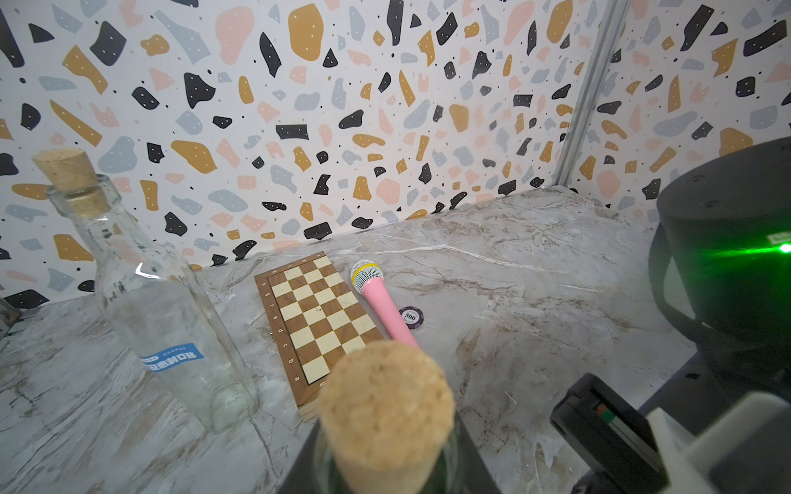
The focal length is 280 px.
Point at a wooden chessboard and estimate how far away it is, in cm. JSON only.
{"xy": [322, 325], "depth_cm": 37.1}
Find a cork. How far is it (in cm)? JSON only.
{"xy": [67, 167], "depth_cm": 15.8}
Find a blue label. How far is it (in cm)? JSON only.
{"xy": [179, 354], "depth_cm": 22.5}
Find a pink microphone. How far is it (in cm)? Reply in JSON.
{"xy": [366, 273], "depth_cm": 42.2}
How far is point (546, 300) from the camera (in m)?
0.43
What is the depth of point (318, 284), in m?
0.43
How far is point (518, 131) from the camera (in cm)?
64.9
